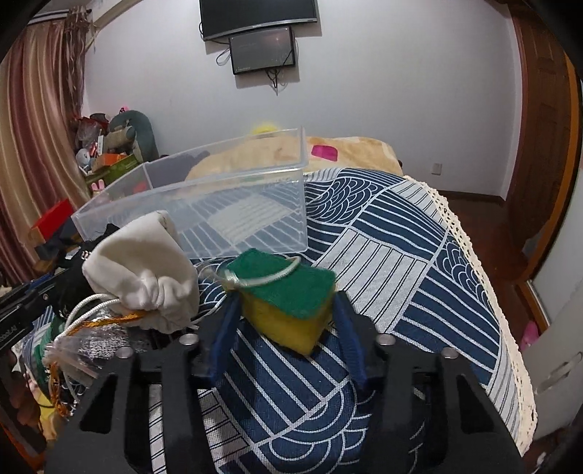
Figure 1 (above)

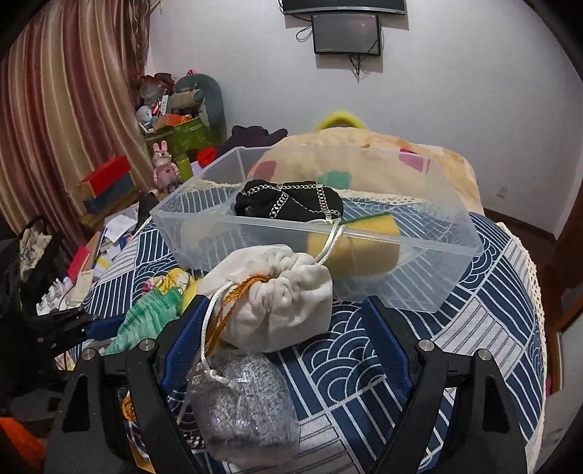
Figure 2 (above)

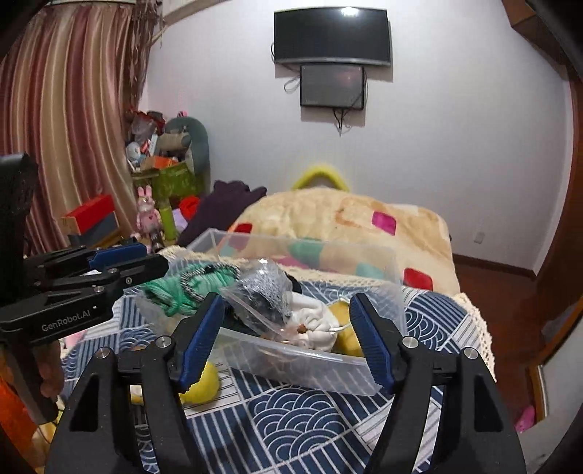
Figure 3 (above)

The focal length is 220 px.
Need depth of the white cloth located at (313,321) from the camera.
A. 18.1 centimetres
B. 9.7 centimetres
A. 18.1 centimetres

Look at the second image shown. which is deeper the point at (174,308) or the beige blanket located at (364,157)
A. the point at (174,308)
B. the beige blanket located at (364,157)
B. the beige blanket located at (364,157)

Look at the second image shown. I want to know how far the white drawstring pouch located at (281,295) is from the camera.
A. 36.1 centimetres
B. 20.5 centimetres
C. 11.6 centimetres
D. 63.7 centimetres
C. 11.6 centimetres

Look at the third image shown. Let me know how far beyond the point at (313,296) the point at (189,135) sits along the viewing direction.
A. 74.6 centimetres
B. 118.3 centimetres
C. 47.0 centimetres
B. 118.3 centimetres

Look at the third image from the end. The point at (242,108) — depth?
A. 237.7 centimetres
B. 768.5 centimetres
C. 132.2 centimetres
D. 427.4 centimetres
C. 132.2 centimetres

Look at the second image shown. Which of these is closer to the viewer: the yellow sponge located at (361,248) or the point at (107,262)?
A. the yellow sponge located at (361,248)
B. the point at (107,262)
A. the yellow sponge located at (361,248)

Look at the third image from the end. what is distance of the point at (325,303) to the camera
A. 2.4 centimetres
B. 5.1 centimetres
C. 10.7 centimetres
C. 10.7 centimetres

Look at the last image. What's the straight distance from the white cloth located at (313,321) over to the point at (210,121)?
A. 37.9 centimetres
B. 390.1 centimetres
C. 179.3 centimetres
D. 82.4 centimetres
C. 179.3 centimetres

